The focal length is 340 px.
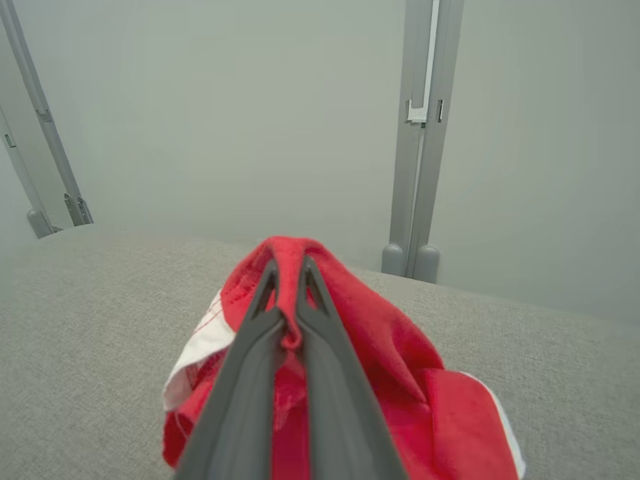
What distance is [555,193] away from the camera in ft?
1.841

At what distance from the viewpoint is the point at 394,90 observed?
56.4 cm

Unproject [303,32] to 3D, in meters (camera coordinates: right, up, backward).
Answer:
(-0.026, 0.342, -0.564)

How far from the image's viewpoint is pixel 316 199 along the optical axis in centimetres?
70.6

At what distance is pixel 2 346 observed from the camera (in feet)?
0.921

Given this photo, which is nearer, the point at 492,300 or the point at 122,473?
the point at 122,473

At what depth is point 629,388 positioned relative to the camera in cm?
25.6

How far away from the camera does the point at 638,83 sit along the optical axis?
0.464m

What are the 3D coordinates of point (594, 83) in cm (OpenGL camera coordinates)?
(35.9, 20.5, -48.1)

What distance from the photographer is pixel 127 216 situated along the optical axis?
95.7cm

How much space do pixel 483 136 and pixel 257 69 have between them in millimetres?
398

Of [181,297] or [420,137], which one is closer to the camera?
[181,297]

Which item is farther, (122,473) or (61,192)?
(61,192)

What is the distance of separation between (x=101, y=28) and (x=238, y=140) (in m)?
0.390

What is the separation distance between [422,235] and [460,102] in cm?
23.8

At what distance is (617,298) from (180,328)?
671mm

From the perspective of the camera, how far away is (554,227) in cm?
58.5

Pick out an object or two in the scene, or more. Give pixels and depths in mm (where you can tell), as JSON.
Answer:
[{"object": "shorts", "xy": [390, 350]}, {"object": "upright post", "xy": [422, 129], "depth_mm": 582}, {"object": "table", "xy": [7, 350], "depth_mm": 274}]
